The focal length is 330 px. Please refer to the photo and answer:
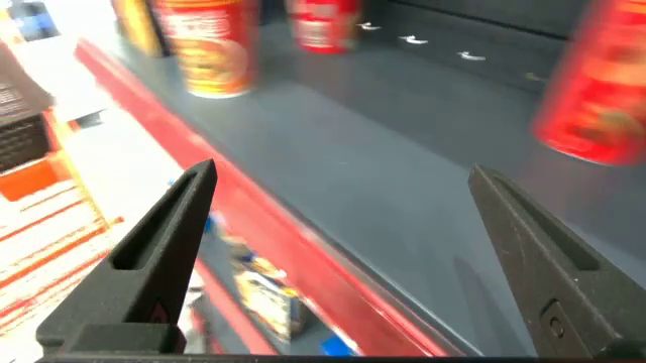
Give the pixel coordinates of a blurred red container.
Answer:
(596, 91)

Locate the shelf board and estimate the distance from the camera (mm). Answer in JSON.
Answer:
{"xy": [384, 171], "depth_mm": 242}

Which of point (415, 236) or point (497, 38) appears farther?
point (497, 38)

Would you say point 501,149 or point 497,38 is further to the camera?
point 497,38

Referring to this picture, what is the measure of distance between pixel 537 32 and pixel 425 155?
0.21m

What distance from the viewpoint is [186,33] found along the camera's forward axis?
283mm

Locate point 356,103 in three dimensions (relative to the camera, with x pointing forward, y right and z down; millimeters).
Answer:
(314, 33, -74)

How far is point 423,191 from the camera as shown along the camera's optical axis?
22.7 cm

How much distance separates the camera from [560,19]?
0.32 metres

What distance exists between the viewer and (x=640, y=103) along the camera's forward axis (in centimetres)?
22.0

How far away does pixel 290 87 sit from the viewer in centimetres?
33.9

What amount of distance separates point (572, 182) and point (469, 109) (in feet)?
0.35

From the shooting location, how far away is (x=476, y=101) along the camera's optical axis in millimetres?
319

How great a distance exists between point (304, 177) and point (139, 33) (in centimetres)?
33.3

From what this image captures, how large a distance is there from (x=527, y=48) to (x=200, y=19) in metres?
0.33

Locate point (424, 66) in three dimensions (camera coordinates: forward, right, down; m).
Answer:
(0.381, 0.119, -0.133)

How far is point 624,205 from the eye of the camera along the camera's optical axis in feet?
0.73

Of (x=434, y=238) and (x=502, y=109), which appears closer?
(x=434, y=238)

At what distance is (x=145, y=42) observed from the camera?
0.41 meters
